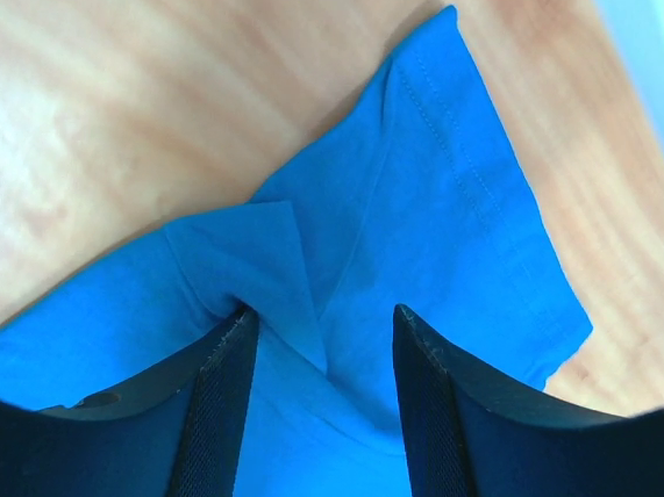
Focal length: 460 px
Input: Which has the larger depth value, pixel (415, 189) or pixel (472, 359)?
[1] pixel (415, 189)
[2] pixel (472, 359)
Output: [1] pixel (415, 189)
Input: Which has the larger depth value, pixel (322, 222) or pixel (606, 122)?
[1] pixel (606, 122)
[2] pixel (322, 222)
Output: [1] pixel (606, 122)
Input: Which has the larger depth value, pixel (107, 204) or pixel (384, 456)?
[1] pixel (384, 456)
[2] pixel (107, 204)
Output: [1] pixel (384, 456)
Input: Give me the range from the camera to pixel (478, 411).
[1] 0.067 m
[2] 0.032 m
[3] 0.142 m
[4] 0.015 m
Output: [1] 0.067 m
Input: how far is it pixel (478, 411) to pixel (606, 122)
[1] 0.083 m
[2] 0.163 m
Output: [2] 0.163 m
